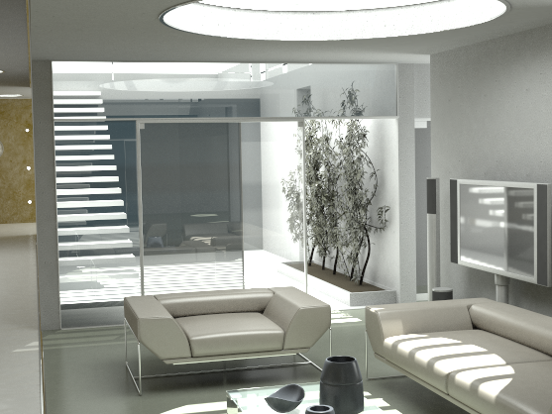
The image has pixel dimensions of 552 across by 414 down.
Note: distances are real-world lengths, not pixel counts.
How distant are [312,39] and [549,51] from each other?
194 cm

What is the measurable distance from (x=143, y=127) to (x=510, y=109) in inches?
144

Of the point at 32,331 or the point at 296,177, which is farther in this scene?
the point at 296,177

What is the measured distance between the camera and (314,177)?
11.8 metres

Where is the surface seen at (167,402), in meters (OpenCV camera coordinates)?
(-0.76, 1.38, 6.19)

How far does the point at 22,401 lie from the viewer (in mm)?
6292

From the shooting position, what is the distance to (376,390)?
639cm

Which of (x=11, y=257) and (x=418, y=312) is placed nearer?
(x=418, y=312)

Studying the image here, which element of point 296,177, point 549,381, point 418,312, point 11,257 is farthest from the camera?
point 11,257

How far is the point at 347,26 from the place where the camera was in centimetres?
745

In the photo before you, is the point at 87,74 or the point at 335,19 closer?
the point at 335,19

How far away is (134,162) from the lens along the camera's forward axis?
900 cm

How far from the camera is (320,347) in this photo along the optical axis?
25.7ft

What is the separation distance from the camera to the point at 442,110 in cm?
868

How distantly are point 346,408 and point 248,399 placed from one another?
0.71 m

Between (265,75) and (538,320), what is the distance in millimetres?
4463

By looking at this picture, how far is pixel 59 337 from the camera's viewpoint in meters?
8.50

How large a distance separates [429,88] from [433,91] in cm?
101

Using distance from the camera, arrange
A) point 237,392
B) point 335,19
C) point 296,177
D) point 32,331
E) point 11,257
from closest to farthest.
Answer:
point 237,392 → point 335,19 → point 32,331 → point 296,177 → point 11,257

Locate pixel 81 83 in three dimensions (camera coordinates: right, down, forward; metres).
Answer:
(-1.95, -1.24, 8.82)

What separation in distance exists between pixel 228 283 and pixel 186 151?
4.81ft

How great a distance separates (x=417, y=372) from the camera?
18.7 feet

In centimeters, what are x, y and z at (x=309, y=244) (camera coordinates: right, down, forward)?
(52, 57, 1363)
